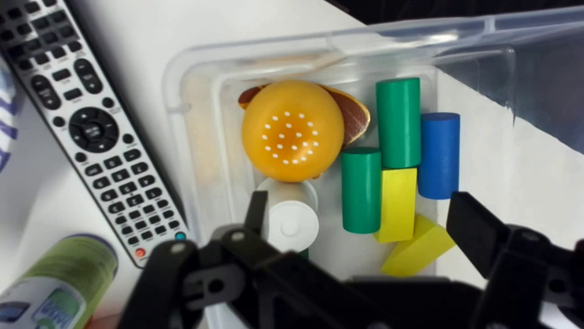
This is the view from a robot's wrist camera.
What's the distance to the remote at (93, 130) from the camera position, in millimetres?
208 mm
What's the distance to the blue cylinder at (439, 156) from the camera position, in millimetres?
238 mm
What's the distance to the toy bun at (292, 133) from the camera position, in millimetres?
210 mm
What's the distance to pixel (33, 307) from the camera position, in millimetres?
179 mm
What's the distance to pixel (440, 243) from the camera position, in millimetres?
267 mm
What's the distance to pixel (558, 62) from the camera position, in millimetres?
257 mm
